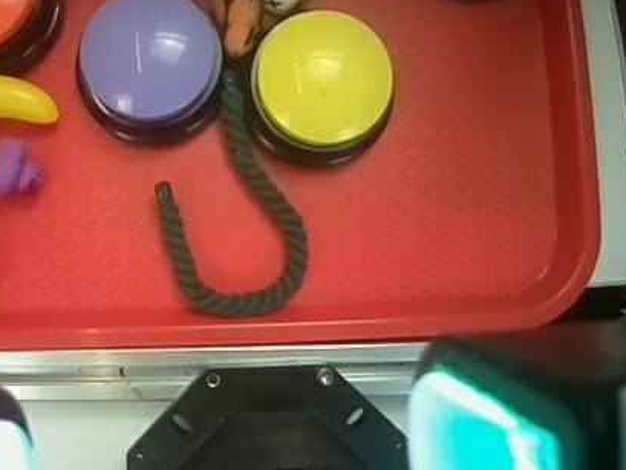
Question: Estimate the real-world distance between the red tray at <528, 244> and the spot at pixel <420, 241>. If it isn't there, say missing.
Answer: Around 0.066 meters, point to point.

